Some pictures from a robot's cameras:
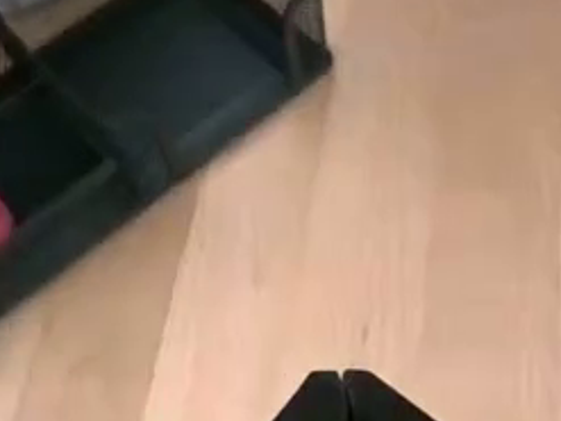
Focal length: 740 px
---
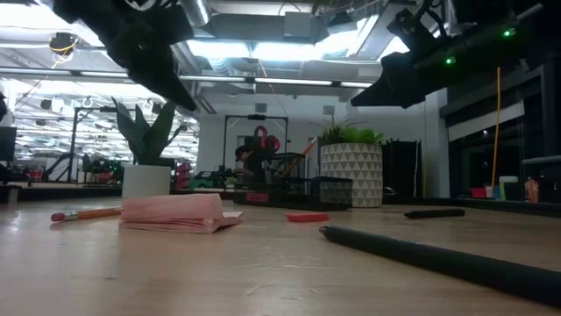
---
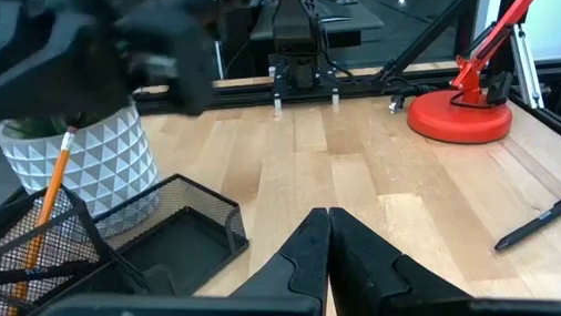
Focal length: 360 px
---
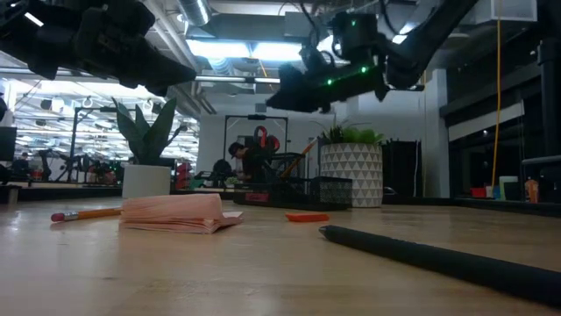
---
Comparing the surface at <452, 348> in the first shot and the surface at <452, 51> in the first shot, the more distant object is the surface at <452, 51> in the first shot.
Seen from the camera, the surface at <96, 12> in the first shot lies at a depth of 13.9 inches.
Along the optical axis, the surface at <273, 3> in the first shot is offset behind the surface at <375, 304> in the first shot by 2.4 inches.
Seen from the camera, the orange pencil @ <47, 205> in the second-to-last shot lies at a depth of 11.6 inches.
